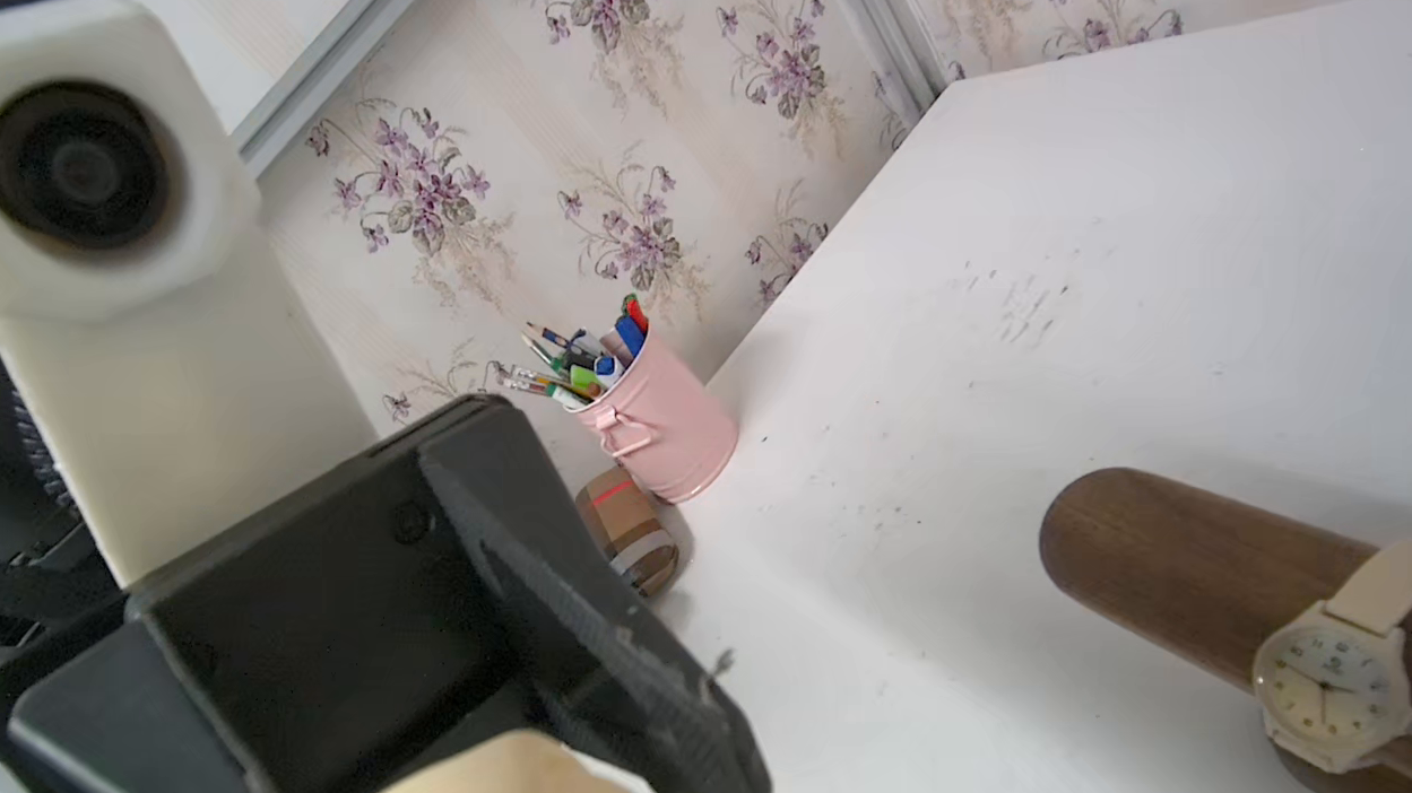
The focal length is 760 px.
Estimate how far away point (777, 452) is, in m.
0.585
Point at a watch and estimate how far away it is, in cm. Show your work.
Position in the image: (1330, 677)
Edges: (1312, 762), (1394, 543)
Apparent span = sqrt((1394 - 1312)**2 + (762 - 543)**2) = 234 px
Physical span ~ 6.0 cm
Depth = focal length * physical span / apparent span = 760 * 6.0 / 234 = 19.5 cm
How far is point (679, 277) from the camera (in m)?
0.754
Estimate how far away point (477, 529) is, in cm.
13.4
